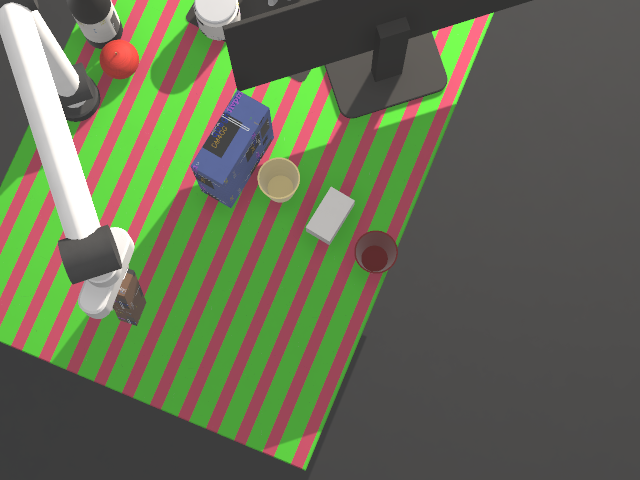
For this image, determine the depth of the block @ (330, 215). [m] Reply in plain English.
=> The z-distance from the camera to the block @ (330, 215) is 2.57 metres.
Please determine how far apart the block @ (330, 215) and the cup @ (376, 252) are. [m] Reply in plain English.
=> The block @ (330, 215) and the cup @ (376, 252) are 0.12 metres apart.
Looking at this photo, what's the depth of the box @ (233, 149)? [m] Reply in plain English.
=> In camera coordinates, the box @ (233, 149) has a depth of 2.40 metres.
Depth estimate for the monitor @ (349, 35), please. [m] Reply in plain English.
=> The estimated depth of the monitor @ (349, 35) from the camera is 2.39 metres.
Work out how far the cup @ (376, 252) is from the camera's viewpoint. [m] Reply in plain English.
=> The distance between the lens and the cup @ (376, 252) is 2.59 metres.
Which one is less deep in the scene, the surface at (127, 244) or the surface at (383, 378)? Reply in plain English.
=> Of the surface at (127, 244) and the surface at (383, 378), the camera is closer to the surface at (127, 244).
